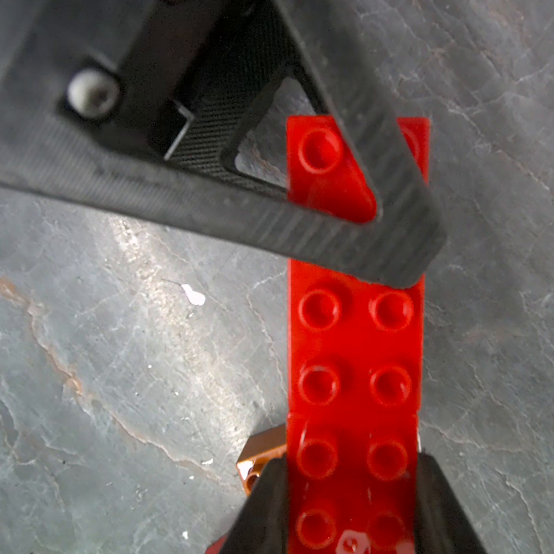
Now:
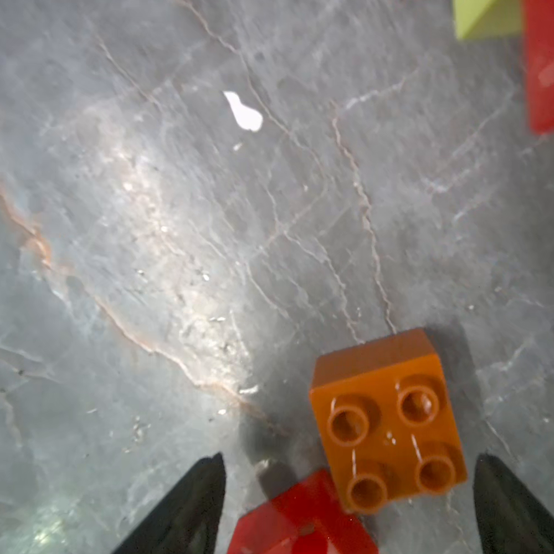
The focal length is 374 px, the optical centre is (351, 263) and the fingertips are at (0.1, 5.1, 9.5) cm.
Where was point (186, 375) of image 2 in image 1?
[168, 456]
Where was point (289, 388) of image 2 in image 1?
[231, 459]
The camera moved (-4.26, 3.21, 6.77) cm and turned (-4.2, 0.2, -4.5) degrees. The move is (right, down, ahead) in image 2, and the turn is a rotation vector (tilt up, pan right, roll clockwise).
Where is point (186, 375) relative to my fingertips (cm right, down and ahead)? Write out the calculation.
Match in image 1: (168, 456)
Lens distortion: small, but non-square pixels can throw off triangulation
Depth by eye ≈ 10.7 cm
Right of the camera ≈ -4.7 cm
Down from the camera ≈ 3.0 cm
Offset = (right, down, depth) - fingertips = (-4.7, 3.0, 10.7) - (0.1, 5.1, 9.5) = (-4.8, -2.1, 1.2) cm
Between the fingers? no
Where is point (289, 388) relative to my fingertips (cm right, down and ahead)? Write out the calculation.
Match in image 1: (231, 459)
Lens distortion: small
With the camera's turn undone = (231, 459) rotated by (4.2, -0.2, 4.5) degrees = (220, 416)
Shift in x = 220 - 289 = -69 px
Pixels from centre = 220 - 351 = -131 px
Depth = (focal length · move right - pixels from centre · move ahead) / shift = (374 · (-4.26) - (-131) · 6.77) / (-69) = (-1593.24 - (-886.87)) / (-69) = -706.37 / (-69) = 10.2 cm
Right of the camera ≈ -1.7 cm
Down from the camera ≈ 3.2 cm
Offset = (right, down, depth) - fingertips = (-1.7, 3.2, 10.2) - (0.1, 5.1, 9.5) = (-1.8, -1.9, 0.7) cm
Between the fingers? maybe
